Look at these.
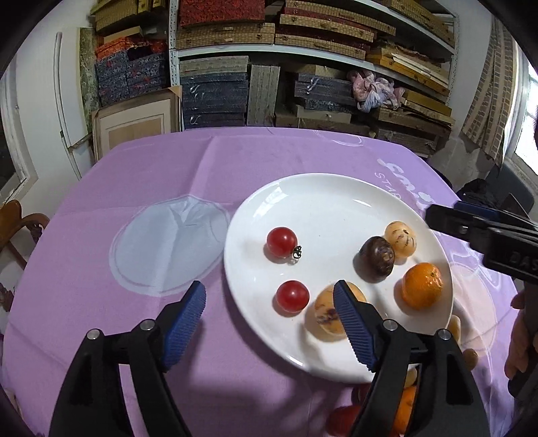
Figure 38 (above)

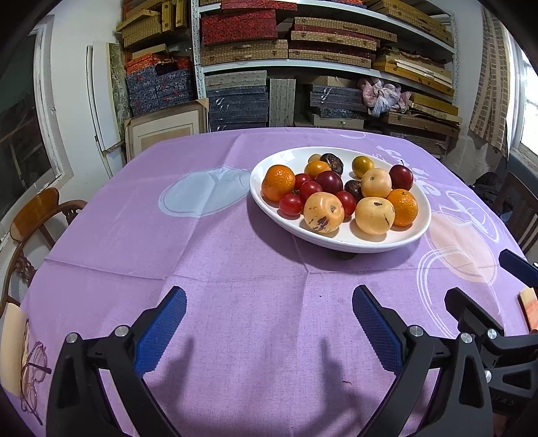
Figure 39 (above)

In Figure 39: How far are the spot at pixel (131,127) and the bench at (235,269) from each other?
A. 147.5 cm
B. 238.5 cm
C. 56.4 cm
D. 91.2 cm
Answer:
A.
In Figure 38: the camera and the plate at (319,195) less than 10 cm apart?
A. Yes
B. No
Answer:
B.
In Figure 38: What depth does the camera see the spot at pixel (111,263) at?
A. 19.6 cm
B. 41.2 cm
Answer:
A.
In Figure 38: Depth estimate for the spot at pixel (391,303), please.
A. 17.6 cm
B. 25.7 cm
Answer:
A.
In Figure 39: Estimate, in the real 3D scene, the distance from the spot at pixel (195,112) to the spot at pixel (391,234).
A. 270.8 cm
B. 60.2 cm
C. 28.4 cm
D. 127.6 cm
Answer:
D.
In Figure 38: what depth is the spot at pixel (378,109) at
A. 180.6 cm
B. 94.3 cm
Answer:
B.
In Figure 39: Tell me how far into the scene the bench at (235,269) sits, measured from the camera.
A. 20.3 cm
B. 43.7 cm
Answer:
A.
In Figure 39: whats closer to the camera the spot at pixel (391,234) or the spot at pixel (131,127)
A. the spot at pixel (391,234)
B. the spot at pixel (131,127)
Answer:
A.
